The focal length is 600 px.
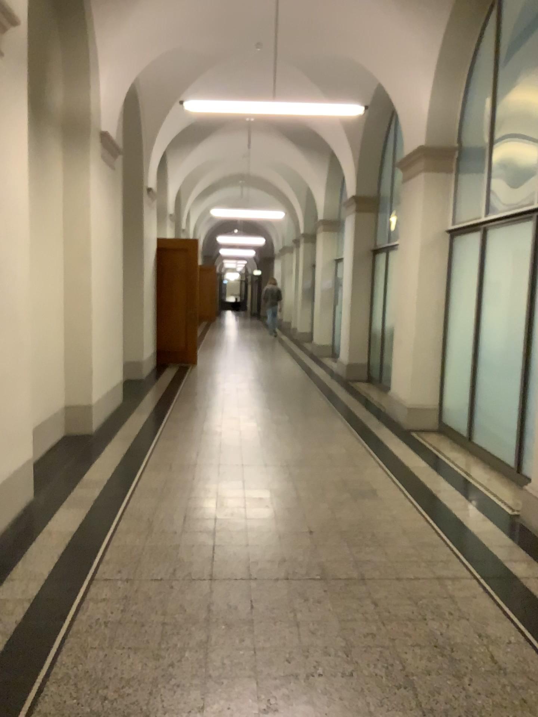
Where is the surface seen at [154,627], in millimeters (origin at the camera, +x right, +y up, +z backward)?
(-514, -1200, -2670)

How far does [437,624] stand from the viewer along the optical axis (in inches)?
109

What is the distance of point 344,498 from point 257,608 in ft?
5.30

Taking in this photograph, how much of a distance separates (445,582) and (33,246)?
3.92m

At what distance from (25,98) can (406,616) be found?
12.0 ft

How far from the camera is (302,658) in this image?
2.49 meters

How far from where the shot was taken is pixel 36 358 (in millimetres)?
4461

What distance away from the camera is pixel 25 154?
373 cm

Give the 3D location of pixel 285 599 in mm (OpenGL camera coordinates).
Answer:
(76, -1183, -2936)

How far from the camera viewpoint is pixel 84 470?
15.5 feet

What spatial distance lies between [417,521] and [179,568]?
1.63 metres

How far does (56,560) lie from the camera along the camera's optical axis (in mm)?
3271

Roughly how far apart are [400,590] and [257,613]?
76cm

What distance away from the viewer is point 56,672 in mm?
2344

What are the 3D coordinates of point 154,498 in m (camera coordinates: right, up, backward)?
(-0.81, -1.00, -4.22)

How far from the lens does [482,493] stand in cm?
455

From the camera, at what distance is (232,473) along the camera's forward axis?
4820mm
